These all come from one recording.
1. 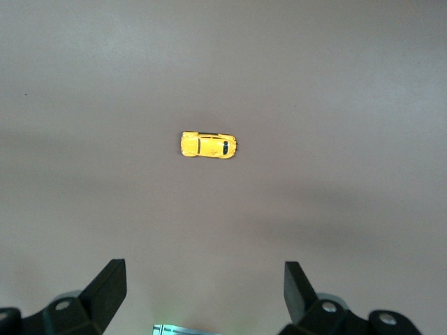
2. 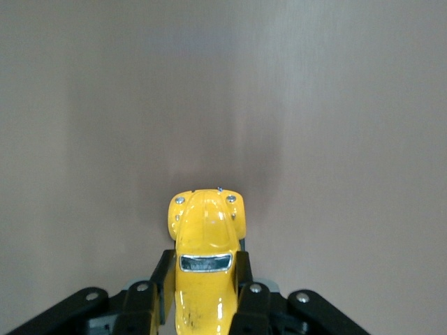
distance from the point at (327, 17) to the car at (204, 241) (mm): 152
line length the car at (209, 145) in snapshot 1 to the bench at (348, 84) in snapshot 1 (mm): 283
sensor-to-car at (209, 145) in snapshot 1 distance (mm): 497
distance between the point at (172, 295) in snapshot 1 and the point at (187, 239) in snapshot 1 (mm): 148
